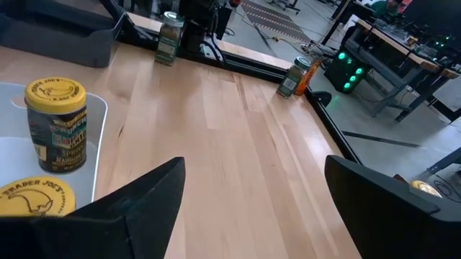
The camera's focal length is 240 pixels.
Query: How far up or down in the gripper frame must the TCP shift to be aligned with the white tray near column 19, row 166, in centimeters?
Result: down: 8 centimeters
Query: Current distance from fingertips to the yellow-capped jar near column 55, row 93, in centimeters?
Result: 22 centimeters
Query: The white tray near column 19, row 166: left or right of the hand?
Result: left
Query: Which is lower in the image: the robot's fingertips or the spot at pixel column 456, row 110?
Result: the robot's fingertips
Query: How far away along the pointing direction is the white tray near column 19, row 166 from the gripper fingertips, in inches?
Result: 6 inches
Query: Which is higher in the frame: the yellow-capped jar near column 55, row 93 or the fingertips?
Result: the yellow-capped jar near column 55, row 93
